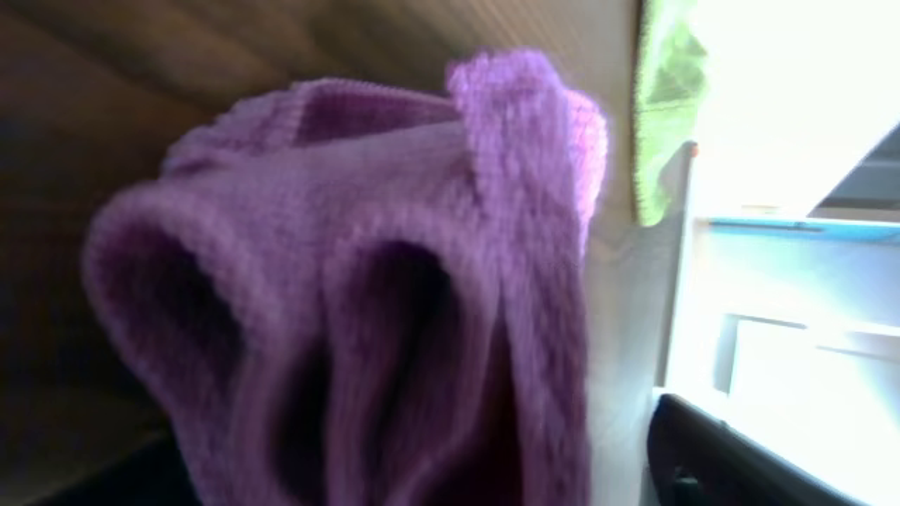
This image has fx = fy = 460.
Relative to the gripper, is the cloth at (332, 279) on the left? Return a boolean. true
